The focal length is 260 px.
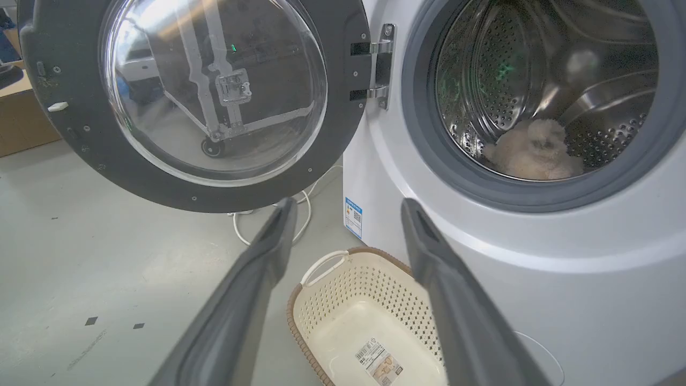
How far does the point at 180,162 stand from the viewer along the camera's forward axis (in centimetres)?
35.3

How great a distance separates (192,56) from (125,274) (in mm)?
679

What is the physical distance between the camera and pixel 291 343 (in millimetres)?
544

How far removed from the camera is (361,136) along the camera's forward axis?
0.566 meters

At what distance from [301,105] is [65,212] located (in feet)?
3.592

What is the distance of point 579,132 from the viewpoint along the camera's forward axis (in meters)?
0.557

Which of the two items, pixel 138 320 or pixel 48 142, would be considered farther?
pixel 48 142

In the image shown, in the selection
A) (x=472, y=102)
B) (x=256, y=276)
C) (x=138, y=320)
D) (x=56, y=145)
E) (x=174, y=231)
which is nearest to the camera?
(x=256, y=276)

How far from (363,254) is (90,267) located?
0.765 metres

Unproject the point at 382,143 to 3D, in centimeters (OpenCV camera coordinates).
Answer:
(8.7, -9.6, 53.6)

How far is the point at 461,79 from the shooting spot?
0.700m

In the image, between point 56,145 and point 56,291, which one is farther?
point 56,145

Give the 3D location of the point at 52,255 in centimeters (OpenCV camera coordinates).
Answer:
(-85.6, 19.3, 73.7)

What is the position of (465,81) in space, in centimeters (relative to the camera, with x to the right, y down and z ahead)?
(34.2, -29.8, 70.8)

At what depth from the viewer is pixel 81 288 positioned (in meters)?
0.651

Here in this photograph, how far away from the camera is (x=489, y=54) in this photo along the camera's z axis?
65.7 cm

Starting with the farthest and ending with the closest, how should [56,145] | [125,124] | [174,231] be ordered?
[56,145], [174,231], [125,124]

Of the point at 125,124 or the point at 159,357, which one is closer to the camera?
the point at 125,124

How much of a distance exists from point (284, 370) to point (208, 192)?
1.217ft

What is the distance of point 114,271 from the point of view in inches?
27.39

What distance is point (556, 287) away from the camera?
1.138 feet

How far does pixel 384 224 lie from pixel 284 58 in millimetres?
413

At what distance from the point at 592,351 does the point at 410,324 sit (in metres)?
0.295
